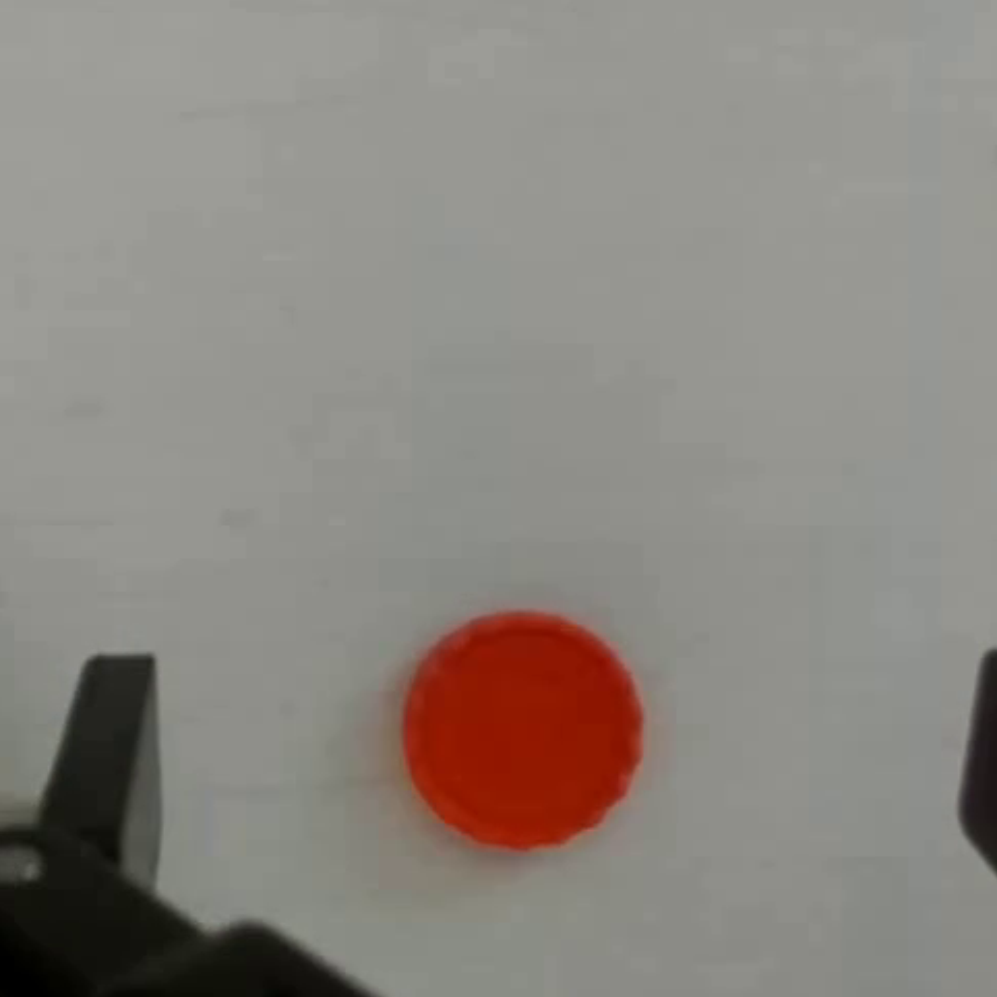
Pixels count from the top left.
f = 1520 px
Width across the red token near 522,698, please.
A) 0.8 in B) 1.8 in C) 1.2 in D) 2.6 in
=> C)
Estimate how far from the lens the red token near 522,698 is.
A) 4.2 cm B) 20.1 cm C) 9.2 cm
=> B)
